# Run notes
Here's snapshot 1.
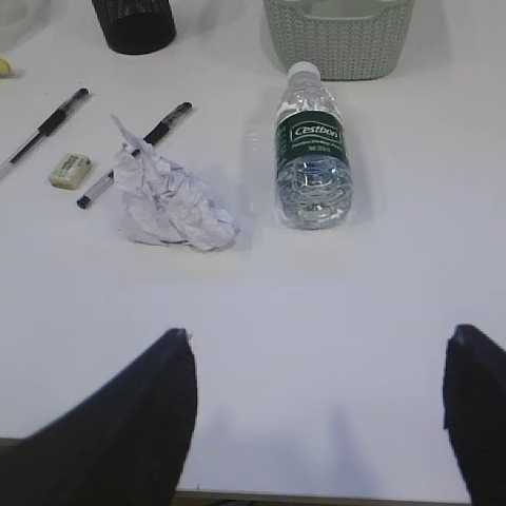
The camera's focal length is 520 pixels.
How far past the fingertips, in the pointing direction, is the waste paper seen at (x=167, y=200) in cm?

Along the gripper's pointing direction, the waste paper seen at (x=167, y=200) lies ahead of the fingertips by 26.5 centimetres.

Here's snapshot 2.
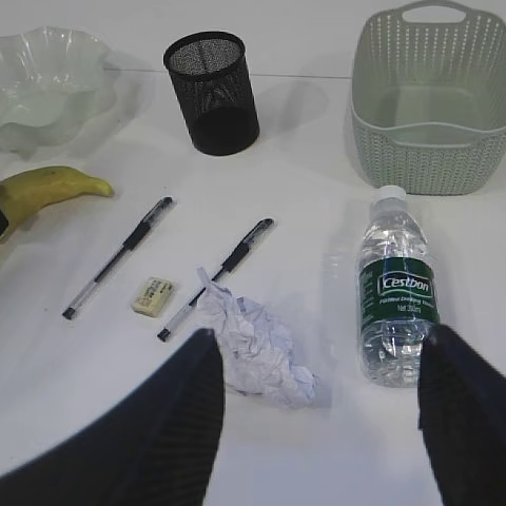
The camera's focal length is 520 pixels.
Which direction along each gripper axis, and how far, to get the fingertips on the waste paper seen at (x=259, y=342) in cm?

In the end effector's own frame, reaching the waste paper seen at (x=259, y=342) takes a move of 3.8 centimetres left, 14.8 centimetres down and 20.3 centimetres forward.

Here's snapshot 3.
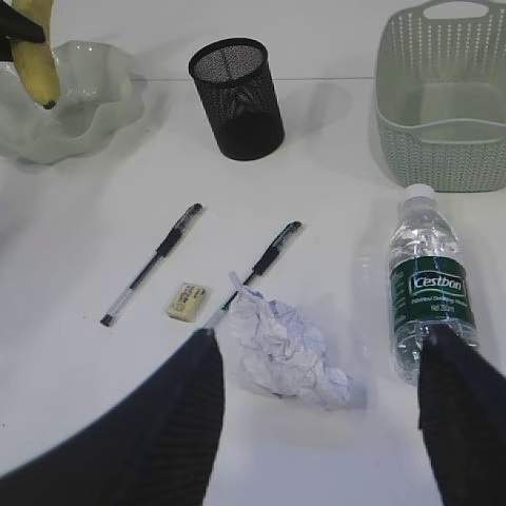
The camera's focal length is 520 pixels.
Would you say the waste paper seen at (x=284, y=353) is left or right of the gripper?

The lateral correction needed for the waste paper seen at (x=284, y=353) is to the left.

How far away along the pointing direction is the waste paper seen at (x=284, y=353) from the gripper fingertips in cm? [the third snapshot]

In the gripper's forward direction, the gap from the tips to the waste paper seen at (x=284, y=353) measures 20.2 centimetres.

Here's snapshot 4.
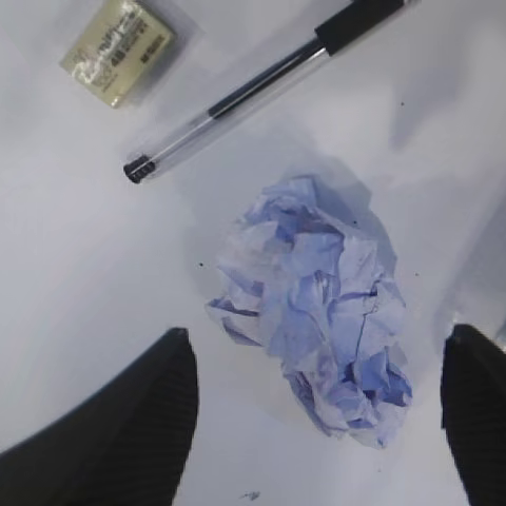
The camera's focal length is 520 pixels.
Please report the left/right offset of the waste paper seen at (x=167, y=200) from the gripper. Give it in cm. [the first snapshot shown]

To be in line with the waste paper seen at (x=167, y=200), the fingertips should slide 10.6 centimetres left.

